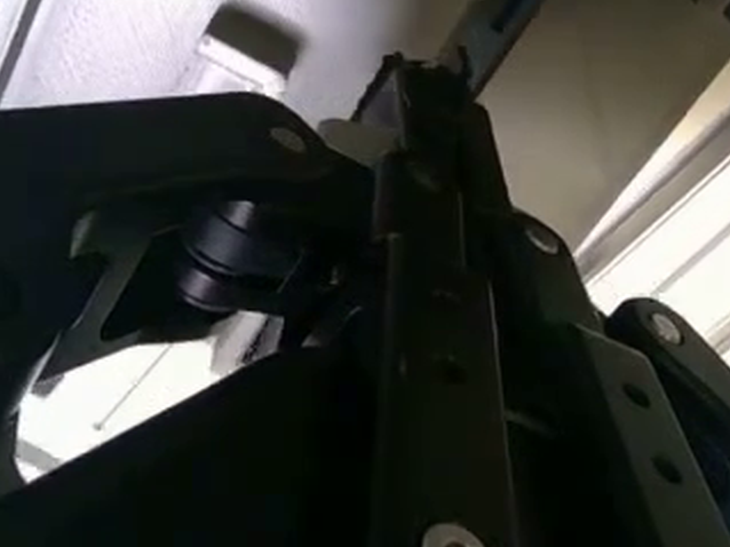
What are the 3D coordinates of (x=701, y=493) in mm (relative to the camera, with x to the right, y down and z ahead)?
(30, 19, 82)

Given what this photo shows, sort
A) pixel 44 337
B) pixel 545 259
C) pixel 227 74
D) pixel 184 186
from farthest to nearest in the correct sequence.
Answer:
pixel 227 74 → pixel 545 259 → pixel 184 186 → pixel 44 337

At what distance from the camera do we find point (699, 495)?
0.268ft

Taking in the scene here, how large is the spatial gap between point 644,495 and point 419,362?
0.072 feet

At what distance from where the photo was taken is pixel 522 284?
11.0cm

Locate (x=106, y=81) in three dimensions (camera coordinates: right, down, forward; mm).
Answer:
(-50, -37, 174)

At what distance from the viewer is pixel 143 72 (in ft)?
0.566

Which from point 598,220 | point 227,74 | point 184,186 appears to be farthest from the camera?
point 598,220

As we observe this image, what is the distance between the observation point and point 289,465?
0.078 m

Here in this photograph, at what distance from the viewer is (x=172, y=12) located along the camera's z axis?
0.166 metres

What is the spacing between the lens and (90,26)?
16.8cm

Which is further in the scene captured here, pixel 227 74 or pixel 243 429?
pixel 227 74

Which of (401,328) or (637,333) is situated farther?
(637,333)

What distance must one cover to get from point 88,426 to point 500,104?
136mm

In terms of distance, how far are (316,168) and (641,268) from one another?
0.384 feet

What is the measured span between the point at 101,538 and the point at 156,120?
0.168 feet

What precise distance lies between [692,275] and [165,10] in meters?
0.129

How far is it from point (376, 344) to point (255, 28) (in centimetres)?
10.0

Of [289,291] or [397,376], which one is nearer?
[397,376]

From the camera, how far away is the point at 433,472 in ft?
0.234

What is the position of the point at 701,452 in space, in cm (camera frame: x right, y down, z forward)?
(3.8, 2.0, 10.3)

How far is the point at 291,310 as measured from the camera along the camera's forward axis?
112mm

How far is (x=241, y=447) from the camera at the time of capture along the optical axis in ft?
0.254
